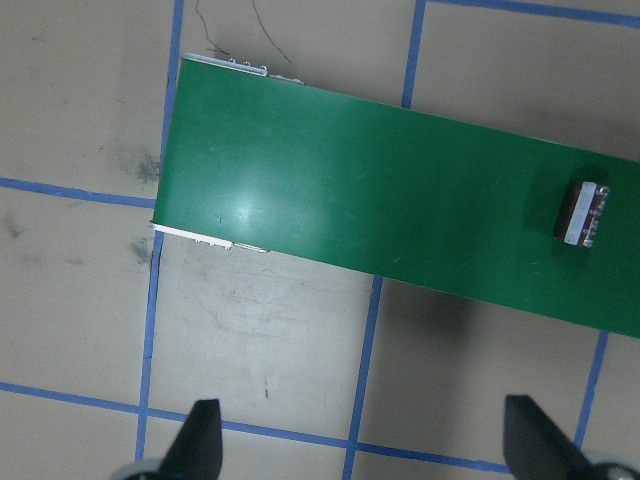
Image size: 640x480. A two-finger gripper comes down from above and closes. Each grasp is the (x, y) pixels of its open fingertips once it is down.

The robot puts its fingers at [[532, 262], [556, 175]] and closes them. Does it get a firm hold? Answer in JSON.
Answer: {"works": false, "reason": "misses"}

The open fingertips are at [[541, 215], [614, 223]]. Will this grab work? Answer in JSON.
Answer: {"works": true}

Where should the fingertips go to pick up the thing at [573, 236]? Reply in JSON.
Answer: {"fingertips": [[553, 207], [606, 220]]}

